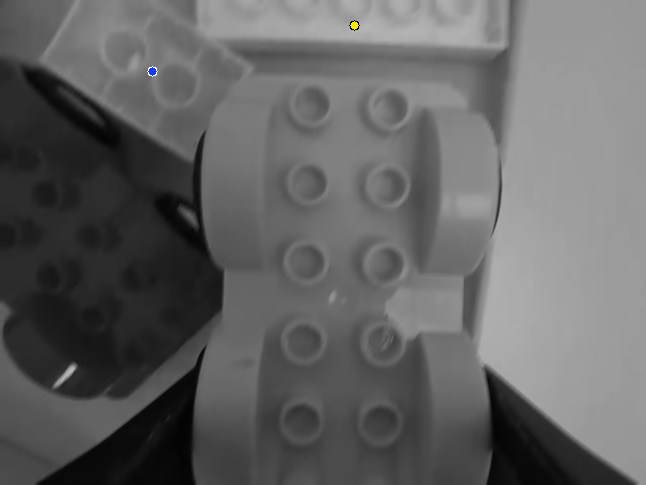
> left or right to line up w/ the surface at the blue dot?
Left.
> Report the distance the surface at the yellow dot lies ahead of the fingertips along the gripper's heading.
~72 mm.
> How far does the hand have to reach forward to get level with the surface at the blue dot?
~50 mm.
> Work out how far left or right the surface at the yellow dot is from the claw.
Right 7 mm.
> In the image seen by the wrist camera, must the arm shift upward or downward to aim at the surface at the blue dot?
Up.
